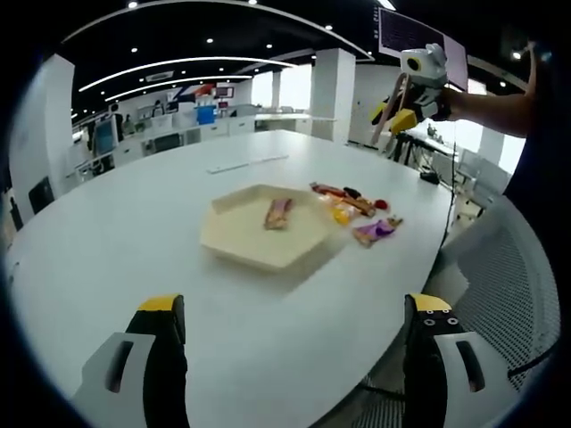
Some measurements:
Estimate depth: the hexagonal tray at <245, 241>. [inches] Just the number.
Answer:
11.0
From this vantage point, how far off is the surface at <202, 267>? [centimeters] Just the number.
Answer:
23.2
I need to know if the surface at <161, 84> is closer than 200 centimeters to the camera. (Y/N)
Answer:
N
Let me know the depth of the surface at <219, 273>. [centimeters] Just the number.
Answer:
22.9
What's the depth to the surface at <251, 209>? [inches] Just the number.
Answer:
13.8
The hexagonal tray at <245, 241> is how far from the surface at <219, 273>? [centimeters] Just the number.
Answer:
6.8
